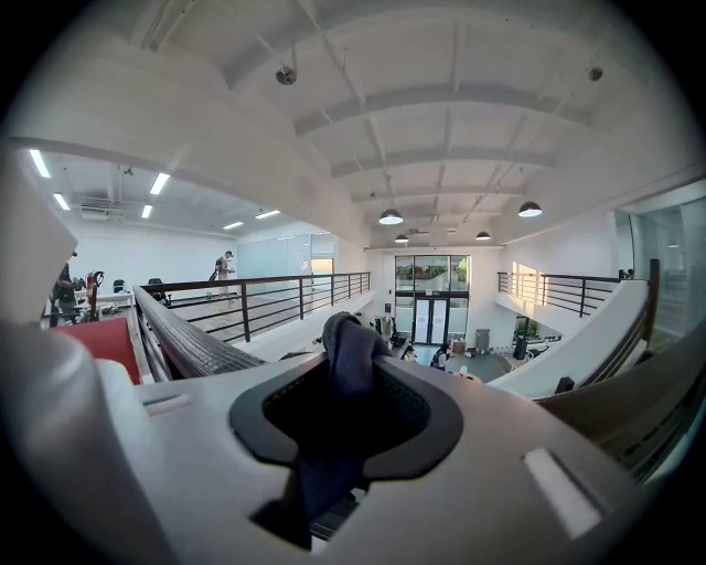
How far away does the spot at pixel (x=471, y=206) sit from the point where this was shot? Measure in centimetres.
469.8 cm

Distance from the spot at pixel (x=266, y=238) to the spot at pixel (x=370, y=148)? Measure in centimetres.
485.0 cm

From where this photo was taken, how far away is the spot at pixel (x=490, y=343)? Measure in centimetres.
590.1 cm

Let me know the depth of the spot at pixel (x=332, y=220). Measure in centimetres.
418.7 cm

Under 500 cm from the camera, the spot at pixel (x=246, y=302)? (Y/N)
Y

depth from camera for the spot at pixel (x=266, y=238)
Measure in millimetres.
5930 mm

